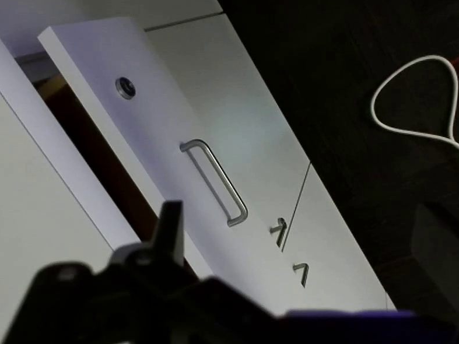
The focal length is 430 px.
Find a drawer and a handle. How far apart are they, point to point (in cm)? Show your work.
Drawer: pixel (199, 47), depth: about 85.8 cm
Handle: pixel (194, 143), depth: about 47.4 cm
Difference across the image: about 21.7 cm
Depth difference = 85.8 - 47.4 = 38.4 cm
Straight-line distance = sqrt(difference across the image^2 + depth difference^2) = sqrt(21.7^2 + 38.4^2) = 44.1 cm
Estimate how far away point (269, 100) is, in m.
1.128
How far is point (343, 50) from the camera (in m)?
1.119
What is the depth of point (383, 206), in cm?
126.8
